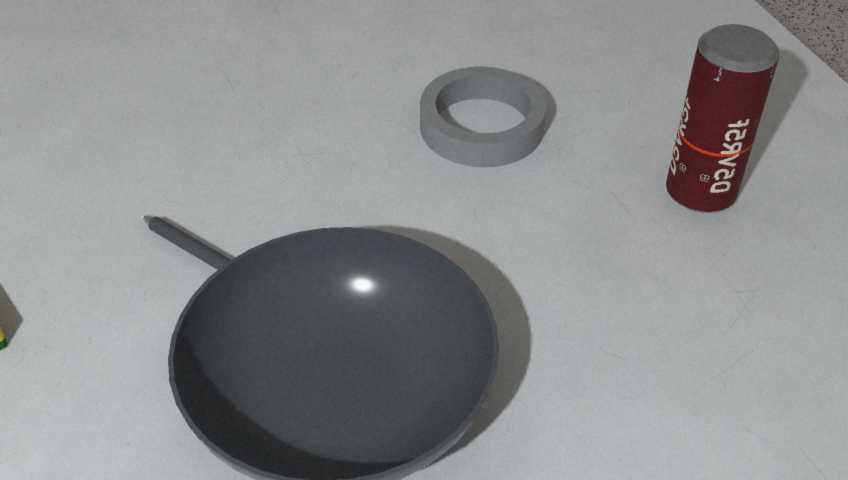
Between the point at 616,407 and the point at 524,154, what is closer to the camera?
the point at 616,407

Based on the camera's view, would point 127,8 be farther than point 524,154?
Yes

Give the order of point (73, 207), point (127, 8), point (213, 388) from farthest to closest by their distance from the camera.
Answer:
point (127, 8) → point (73, 207) → point (213, 388)

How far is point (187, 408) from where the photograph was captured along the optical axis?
1.858 ft

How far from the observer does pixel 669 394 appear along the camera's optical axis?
62.7cm

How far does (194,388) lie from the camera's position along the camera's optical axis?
59.0cm

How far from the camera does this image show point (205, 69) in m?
0.872

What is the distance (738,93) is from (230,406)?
0.384m

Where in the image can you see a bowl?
(333, 357)

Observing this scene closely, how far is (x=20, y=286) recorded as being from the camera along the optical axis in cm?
69.0

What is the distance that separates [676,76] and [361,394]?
42.7 cm

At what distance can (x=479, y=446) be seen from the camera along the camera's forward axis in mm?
599

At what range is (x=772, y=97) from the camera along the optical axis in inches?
33.27

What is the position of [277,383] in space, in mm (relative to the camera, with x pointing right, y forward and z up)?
(-92, 627, -90)

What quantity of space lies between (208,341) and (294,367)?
0.057 meters

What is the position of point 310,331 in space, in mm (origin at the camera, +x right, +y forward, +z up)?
(-74, 655, -60)

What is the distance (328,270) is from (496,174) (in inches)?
7.01

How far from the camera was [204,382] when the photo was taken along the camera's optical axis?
601 mm

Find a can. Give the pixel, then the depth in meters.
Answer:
(721, 116), 0.677 meters
